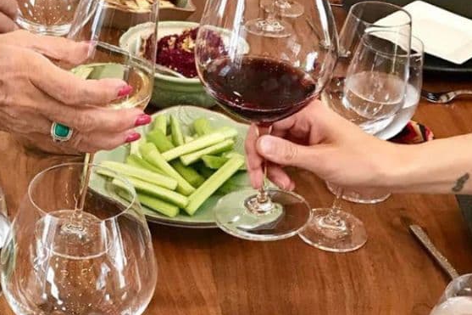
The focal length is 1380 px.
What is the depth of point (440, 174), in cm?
117.8
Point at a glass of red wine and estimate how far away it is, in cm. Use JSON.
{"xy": [263, 75], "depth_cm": 112.2}
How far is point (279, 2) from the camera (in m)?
1.099
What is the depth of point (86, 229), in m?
0.927
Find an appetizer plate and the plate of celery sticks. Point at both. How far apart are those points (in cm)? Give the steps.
Appetizer plate: at (185, 120), depth ≈ 126.5 cm
Plate of celery sticks: at (179, 165), depth ≈ 120.8 cm
Gap in the image plane ≈ 3.9 cm
Depth gap = 126.5 - 120.8 = 5.7 cm
Total distance = √(gap in the image plane² + depth gap²) = √(3.9² + 5.7²) = 6.9 cm
